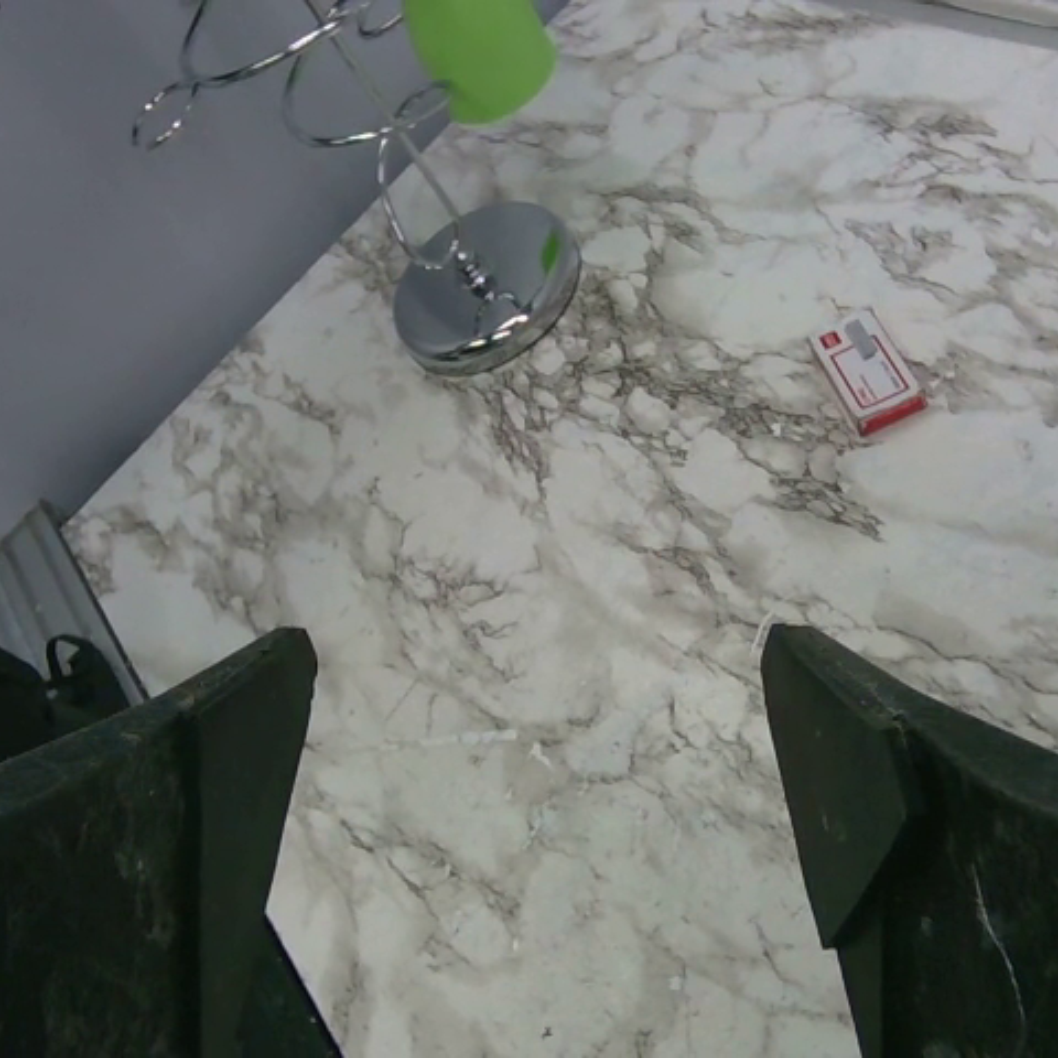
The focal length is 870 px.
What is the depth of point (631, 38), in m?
0.712
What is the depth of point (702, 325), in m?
0.546
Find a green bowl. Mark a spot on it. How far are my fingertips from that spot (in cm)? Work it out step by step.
Where the fingertips would meet: pixel (537, 639), depth ≈ 14.9 cm
Green bowl: pixel (479, 54), depth ≈ 52.3 cm
Ahead = object depth - fingertip depth = 52.3 - 14.9 = 37.4 cm
Right of the fingertips ≈ -5.3 cm
Down from the fingertips ≈ -30.9 cm
Distance = sqrt(ahead^2 + right^2 + down^2) = sqrt(37.4^2 + (-5.3)^2 + (-30.9)^2) = 48.8 cm
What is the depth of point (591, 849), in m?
0.427
